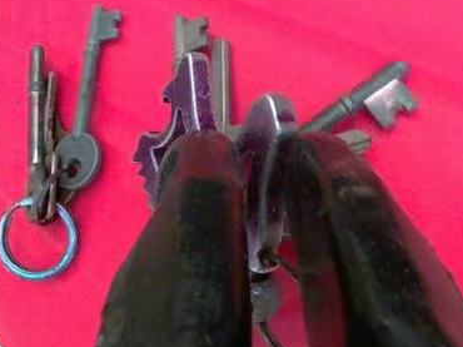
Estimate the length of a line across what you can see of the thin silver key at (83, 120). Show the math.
Physical span: about 6.4 cm
Endpoints: (73, 189), (101, 7)
Span in pixels = sqrt((101 - 73)^2 + (189 - 7)^2) = 184 px
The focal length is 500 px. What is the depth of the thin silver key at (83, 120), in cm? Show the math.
Depth = focal length * physical span / span in pixels = 500 * 6.4 / 184 = 17.4 cm
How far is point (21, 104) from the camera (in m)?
0.186
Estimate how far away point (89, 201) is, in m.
0.156
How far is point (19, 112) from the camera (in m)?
0.186
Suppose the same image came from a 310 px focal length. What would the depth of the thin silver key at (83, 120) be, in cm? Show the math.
Depth = focal length * physical span / span in pixels = 310 * 6.4 / 184 = 10.8 cm
